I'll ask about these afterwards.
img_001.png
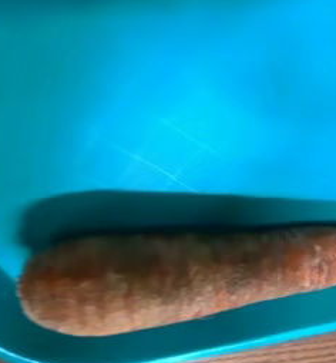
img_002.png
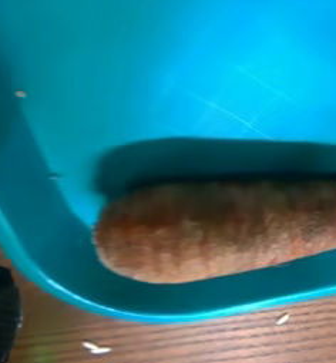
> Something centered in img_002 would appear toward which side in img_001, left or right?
left
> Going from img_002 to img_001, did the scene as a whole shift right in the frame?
no
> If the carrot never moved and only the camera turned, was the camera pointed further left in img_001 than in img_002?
no
